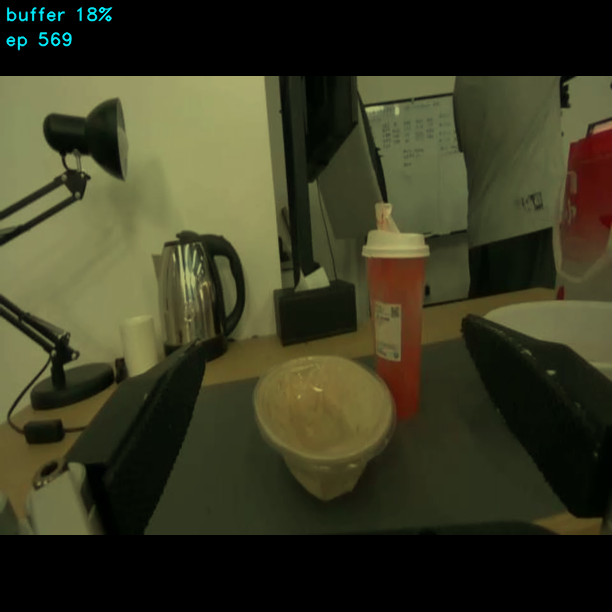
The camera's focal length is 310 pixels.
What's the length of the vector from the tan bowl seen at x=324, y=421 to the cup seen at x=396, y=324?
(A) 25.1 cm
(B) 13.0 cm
B

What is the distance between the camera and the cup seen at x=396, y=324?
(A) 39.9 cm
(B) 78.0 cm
A

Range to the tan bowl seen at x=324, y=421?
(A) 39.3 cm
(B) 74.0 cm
A

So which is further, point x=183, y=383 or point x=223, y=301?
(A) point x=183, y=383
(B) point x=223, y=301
B

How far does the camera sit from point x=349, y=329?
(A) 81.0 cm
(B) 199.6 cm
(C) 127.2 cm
A

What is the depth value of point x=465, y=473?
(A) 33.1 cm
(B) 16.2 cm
A

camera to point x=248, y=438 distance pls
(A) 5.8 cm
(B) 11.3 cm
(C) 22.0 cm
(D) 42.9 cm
D

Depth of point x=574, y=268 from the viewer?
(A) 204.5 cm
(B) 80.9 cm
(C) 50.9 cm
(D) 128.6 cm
C

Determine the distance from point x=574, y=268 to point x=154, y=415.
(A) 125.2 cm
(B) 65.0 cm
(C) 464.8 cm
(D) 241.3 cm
B

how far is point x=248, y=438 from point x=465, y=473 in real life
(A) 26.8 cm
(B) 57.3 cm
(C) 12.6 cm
A

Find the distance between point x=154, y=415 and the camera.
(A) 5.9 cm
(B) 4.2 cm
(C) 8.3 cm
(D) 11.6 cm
C

